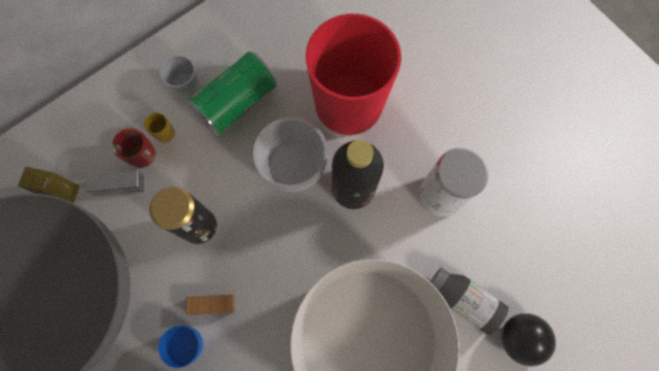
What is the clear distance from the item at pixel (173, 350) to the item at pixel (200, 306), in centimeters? 1.3 centimeters
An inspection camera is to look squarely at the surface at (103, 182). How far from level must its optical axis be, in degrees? 90 degrees
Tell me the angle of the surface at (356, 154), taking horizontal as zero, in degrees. 0 degrees
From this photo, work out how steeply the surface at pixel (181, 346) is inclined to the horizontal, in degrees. 0 degrees
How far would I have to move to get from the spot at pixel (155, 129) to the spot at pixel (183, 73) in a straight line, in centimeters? 10.0 centimeters
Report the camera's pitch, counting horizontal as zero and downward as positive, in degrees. 75 degrees
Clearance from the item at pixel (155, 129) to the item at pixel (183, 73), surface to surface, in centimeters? 4.4 centimeters
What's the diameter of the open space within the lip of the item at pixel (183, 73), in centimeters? 4.9 centimeters
